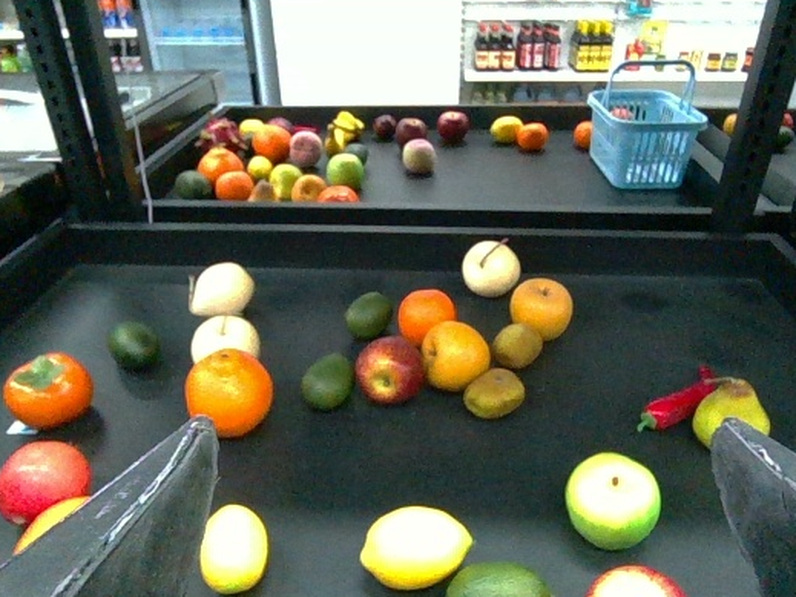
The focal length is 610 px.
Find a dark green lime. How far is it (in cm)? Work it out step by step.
Position in the image: (135, 346)
Edges: (108, 345), (160, 345)
Apparent size = 160 − 108 = 52 px
Actual size ≈ 6.3 cm
Depth = focal length × actual size / apparent size = 610 × 6.3 / 52 = 73.9 cm
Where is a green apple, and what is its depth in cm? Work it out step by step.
Position in the image: (612, 491)
Edges: (591, 541), (633, 459)
Apparent size = √((633 − 591)² + (541 − 459)²) = 92 px
Actual size ≈ 8.4 cm
Depth = focal length × actual size / apparent size = 610 × 8.4 / 92 = 55.7 cm
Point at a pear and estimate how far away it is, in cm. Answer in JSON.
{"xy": [735, 399], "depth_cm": 62.8}
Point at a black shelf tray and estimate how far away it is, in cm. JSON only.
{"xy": [677, 303], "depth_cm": 92.1}
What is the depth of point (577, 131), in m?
1.583
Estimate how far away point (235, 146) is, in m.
1.457
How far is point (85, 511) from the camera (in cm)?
7.4
